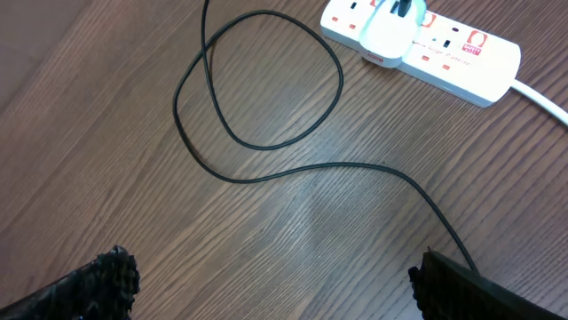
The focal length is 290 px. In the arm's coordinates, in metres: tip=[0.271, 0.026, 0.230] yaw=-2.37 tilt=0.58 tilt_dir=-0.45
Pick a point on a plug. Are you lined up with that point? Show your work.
Plug: pixel (389, 34)
Going straight down, the gripper lands at: (328, 211)
Error right in the image ≈ 0.065 m
Error up in the image ≈ 0.181 m
Image right, in the arm's axes = (cos(yaw), sin(yaw)) = (cos(-2.37), sin(-2.37)) = (-0.717, -0.697)
Image up, in the arm's axes = (-sin(yaw), cos(yaw)) = (0.697, -0.717)
Move = error right · image right + error up · image up = 0.065 · (-0.717, -0.697) + 0.181 · (0.697, -0.717) = (0.080, -0.175) m
Goal = tip + move = (0.271, 0.026) + (0.080, -0.175) = (0.351, -0.149) m
Distance to move = √(0.080² + (-0.175)²) = 0.192 m
Lined up (within 0.02 m)? 0.192 ≥ 0.02, so no
